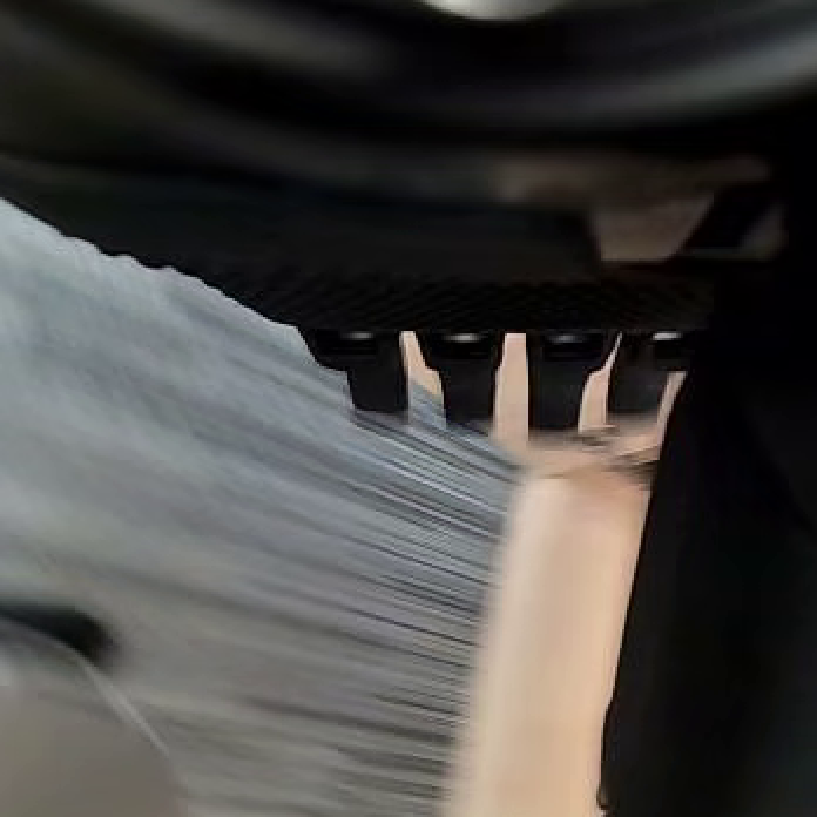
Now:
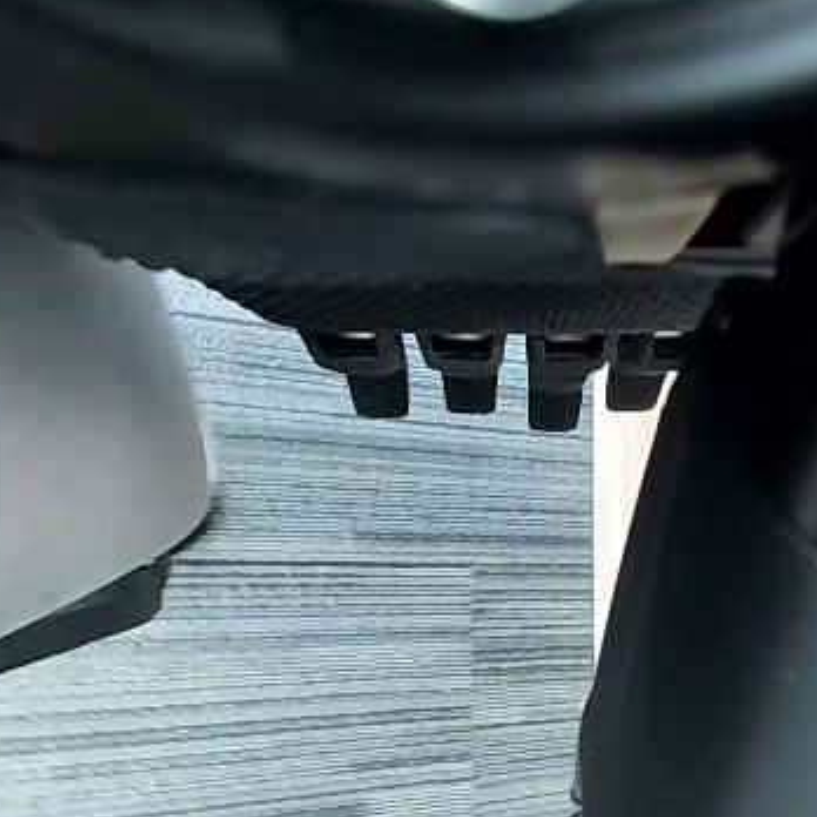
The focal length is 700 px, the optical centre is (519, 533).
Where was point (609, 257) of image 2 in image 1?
on the gripper
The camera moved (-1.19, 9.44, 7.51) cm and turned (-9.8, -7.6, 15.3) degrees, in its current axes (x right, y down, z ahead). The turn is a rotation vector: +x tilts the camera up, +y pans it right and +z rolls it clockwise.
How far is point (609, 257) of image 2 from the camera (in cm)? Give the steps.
Same point in image 1: it moves with the camera, so can't triangulate
Depth ≈ 5.5 cm
